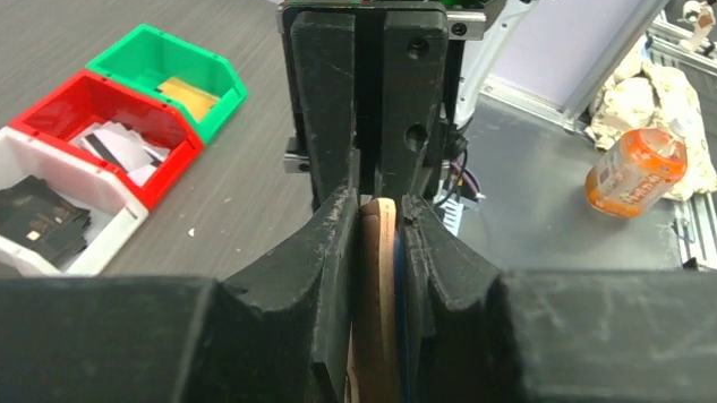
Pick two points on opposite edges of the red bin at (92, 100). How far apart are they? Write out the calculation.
Physical size: about 18.6 cm
Edges: (51, 93), (184, 171)
Size in the image = sqrt((184 - 51)^2 + (171 - 93)^2) = 154 px
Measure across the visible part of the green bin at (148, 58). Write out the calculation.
Physical size: about 18.4 cm
Edges: (120, 41), (233, 112)
Size in the image = sqrt((233 - 120)^2 + (112 - 41)^2) = 133 px
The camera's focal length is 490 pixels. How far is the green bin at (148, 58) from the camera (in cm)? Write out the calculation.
Distance from the camera = focal length * physical size / size in the image = 490 * 18.4 / 133 = 67.8 cm
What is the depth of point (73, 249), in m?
0.550
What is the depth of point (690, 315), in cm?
3.2
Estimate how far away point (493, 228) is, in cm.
74.0
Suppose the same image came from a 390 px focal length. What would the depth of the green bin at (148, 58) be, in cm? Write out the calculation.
Distance from the camera = focal length * physical size / size in the image = 390 * 18.4 / 133 = 54.0 cm
